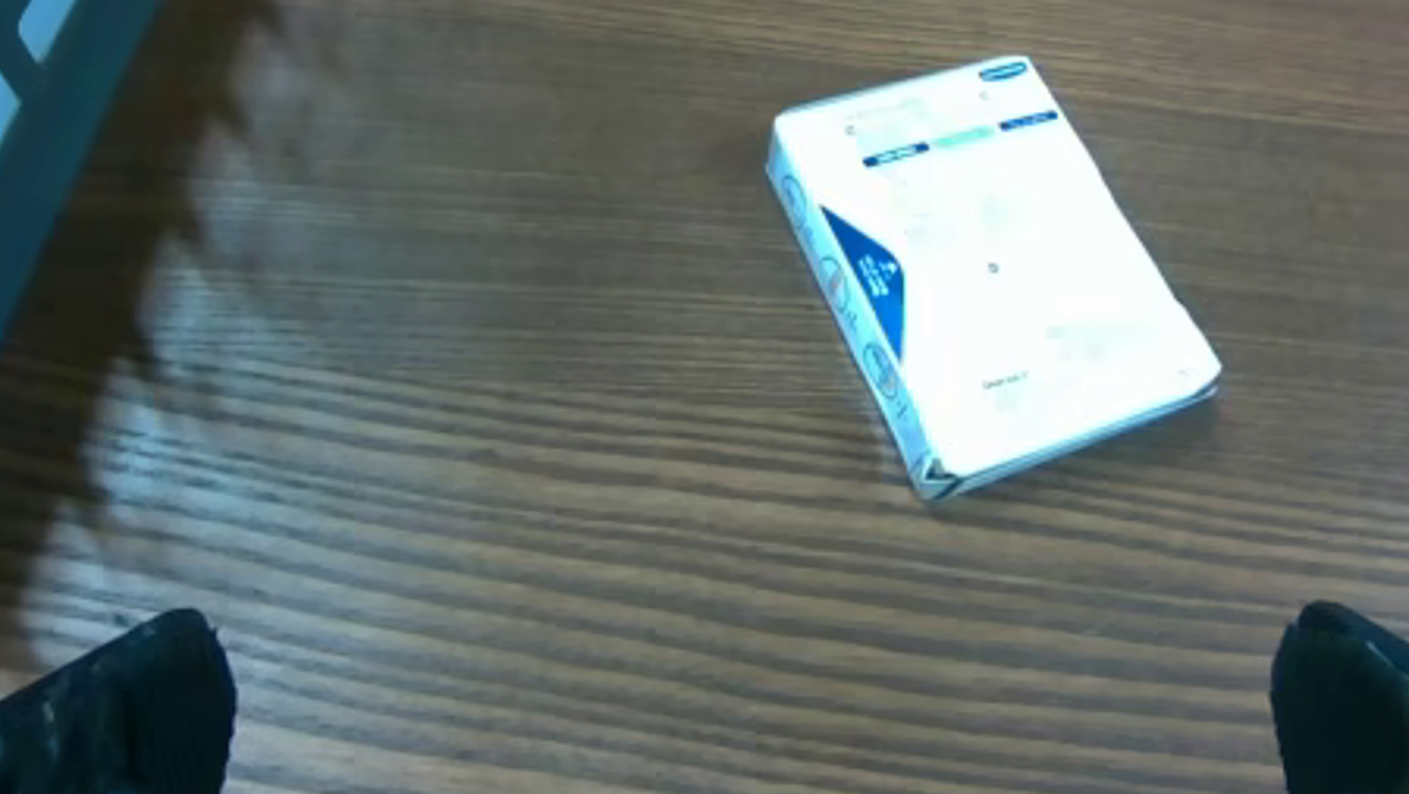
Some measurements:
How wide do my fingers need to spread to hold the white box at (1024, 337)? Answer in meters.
0.080 meters
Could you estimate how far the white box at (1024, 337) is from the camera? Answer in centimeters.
24.9 centimeters
